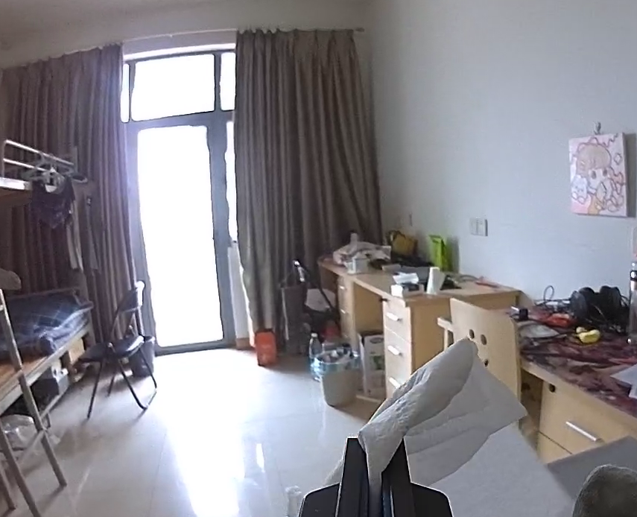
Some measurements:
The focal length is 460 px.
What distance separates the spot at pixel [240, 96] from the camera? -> 11.9 feet
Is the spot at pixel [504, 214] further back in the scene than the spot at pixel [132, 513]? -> Yes
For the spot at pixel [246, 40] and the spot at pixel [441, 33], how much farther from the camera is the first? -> 3.7 feet
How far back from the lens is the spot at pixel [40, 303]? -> 10.2 feet
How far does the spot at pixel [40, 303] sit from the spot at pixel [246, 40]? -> 8.8 feet
